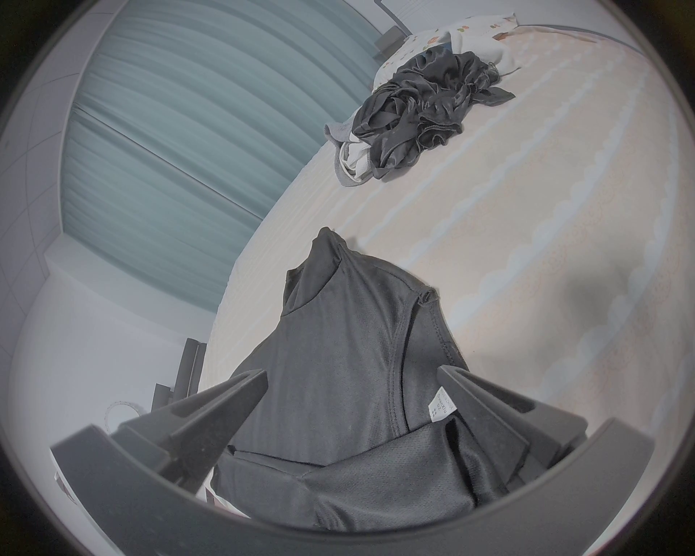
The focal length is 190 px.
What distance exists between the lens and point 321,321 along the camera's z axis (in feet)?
0.771

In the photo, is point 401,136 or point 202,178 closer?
point 401,136

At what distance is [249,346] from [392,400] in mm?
391

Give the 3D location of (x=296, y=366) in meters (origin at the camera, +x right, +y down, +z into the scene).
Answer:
(-0.067, 0.118, 0.233)

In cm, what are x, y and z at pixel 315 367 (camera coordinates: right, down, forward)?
(-3.7, 10.6, 20.9)

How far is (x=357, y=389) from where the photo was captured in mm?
158

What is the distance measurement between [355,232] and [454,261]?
15.9 centimetres

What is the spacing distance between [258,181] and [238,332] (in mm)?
1282

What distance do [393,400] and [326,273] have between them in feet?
0.559

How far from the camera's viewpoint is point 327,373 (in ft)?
0.632

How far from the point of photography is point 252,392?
0.076m

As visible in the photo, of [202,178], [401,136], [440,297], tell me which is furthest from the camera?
[202,178]

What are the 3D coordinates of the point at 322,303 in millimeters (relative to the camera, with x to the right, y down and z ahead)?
(-32, 33, 246)

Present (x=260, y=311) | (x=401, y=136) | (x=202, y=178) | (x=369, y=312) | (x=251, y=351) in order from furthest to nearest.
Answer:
(x=202, y=178) > (x=260, y=311) > (x=251, y=351) > (x=401, y=136) > (x=369, y=312)

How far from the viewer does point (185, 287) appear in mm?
1808

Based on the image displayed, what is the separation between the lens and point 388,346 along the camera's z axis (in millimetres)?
155

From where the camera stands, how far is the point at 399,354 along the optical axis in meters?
0.143

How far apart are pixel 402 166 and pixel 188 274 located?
237.5 centimetres

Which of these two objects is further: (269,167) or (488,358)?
(269,167)

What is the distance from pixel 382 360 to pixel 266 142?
1.588 m

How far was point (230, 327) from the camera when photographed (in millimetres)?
664

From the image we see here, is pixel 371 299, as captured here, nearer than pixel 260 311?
Yes

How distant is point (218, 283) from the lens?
190.2 centimetres
